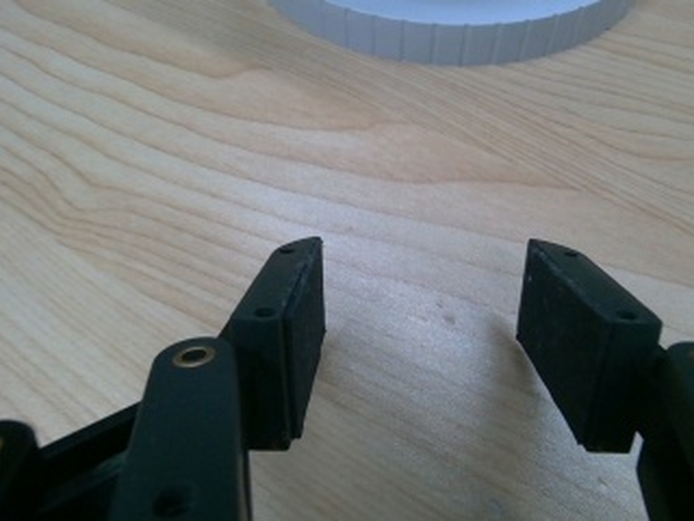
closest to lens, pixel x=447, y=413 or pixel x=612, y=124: pixel x=447, y=413
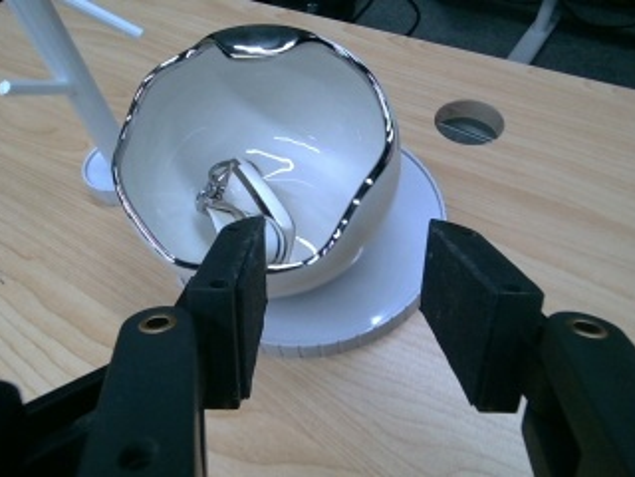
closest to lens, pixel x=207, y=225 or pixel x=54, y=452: pixel x=54, y=452
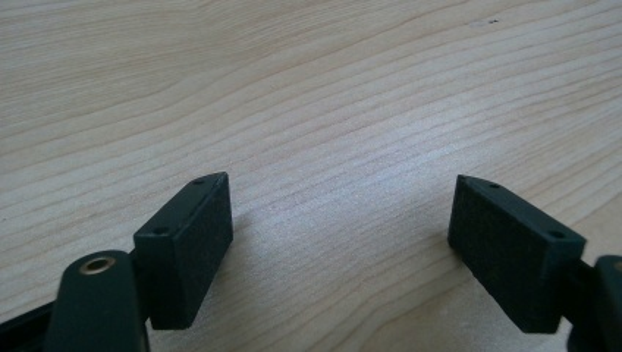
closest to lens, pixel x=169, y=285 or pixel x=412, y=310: pixel x=169, y=285
